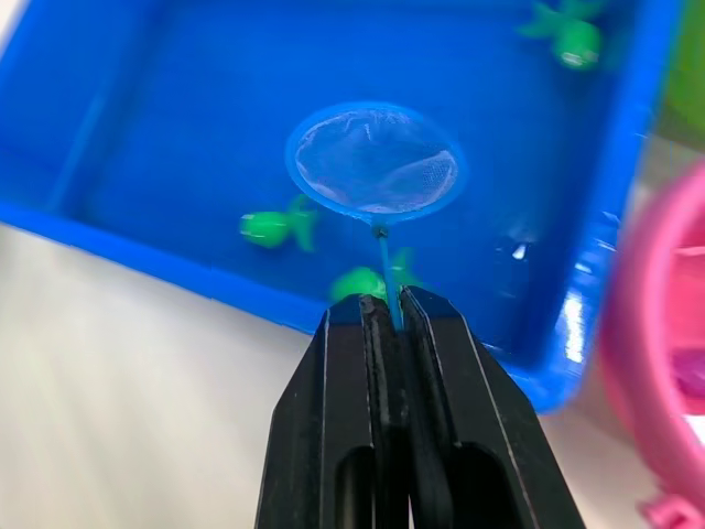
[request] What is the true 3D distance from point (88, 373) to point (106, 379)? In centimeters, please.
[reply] 1.4 cm
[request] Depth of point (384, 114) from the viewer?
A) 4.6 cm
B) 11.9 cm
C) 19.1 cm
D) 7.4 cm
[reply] C) 19.1 cm
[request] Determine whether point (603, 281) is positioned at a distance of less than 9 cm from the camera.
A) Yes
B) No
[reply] B) No
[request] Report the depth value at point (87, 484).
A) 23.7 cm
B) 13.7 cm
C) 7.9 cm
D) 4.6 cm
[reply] A) 23.7 cm
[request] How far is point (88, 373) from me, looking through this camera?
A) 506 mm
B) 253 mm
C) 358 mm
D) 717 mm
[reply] B) 253 mm
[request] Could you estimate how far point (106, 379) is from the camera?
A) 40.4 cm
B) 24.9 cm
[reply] B) 24.9 cm
